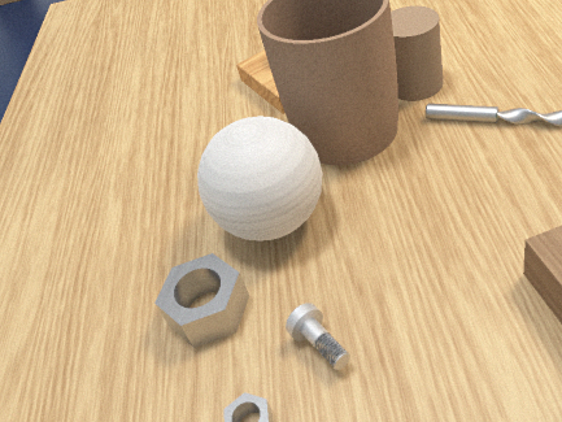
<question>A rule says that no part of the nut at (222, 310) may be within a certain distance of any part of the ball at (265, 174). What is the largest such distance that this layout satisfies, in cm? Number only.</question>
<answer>1.2</answer>
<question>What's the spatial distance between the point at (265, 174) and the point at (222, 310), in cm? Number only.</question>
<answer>5.8</answer>
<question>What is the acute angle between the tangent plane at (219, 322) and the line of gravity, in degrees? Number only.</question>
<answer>0</answer>
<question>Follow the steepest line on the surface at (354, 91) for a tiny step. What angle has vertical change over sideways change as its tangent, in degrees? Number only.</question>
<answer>89</answer>
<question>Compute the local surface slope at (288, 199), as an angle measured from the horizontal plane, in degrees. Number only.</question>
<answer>78</answer>
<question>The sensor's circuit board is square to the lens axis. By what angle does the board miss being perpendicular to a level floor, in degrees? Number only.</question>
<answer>44</answer>
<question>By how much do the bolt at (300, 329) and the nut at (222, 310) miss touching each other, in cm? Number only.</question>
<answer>2.4</answer>
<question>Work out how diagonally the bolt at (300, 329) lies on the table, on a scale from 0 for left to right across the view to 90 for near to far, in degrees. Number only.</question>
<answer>55</answer>
